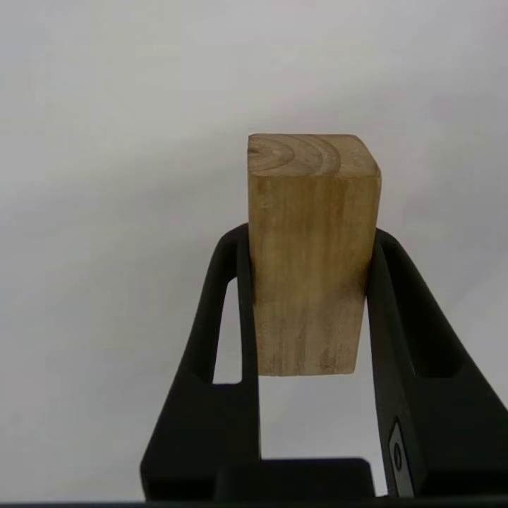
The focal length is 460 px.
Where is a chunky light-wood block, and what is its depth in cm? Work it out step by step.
Pixel: (335, 224)
Edges: (250, 255), (370, 255)
Apparent span = 370 - 250 = 120 px
Real span ~ 2.9 cm
Distance = focal length * real span / apparent span = 460 * 2.9 / 120 = 11.1 cm
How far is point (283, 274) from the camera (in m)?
0.111
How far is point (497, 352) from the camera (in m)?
0.277
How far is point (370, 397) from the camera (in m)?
0.281
